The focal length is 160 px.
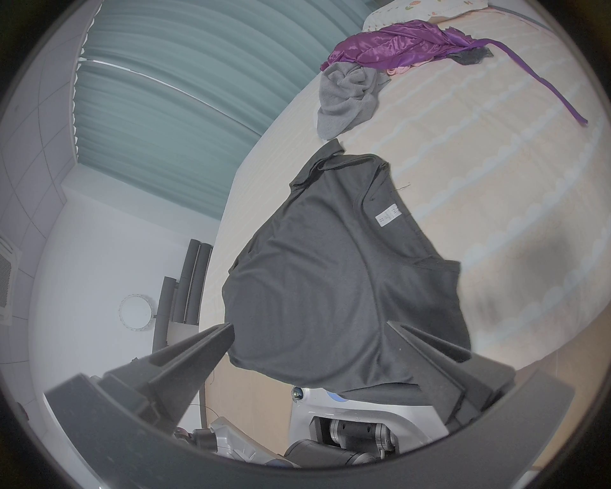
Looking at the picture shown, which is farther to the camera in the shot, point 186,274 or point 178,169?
point 186,274

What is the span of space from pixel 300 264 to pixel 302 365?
0.574 feet

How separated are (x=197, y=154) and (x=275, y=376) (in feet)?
7.09

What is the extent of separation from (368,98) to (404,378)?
18.48 inches

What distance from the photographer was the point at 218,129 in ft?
4.36

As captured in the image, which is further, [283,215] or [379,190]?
[283,215]

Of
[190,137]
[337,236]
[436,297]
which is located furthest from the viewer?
[190,137]

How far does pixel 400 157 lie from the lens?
0.21 meters

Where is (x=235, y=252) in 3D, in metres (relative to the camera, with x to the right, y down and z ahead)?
(-0.279, 0.032, 0.629)

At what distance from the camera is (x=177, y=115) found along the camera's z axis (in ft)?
3.58

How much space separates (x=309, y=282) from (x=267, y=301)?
0.13 meters

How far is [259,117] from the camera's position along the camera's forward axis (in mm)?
1284

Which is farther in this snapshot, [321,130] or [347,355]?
[321,130]

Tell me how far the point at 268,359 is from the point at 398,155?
0.44 m

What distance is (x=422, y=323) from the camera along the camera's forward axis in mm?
134

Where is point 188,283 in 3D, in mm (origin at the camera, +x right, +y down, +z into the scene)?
(-1597, 537, 1930)

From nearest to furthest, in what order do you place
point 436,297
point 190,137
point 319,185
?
1. point 436,297
2. point 319,185
3. point 190,137

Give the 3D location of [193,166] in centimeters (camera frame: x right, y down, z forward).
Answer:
(-137.7, -94.8, 167.3)

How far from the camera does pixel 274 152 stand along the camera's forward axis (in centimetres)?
69.7

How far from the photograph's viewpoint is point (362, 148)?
0.28 metres

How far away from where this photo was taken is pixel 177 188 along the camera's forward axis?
6.266 feet

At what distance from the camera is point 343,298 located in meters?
0.22

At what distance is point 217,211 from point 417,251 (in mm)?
2831
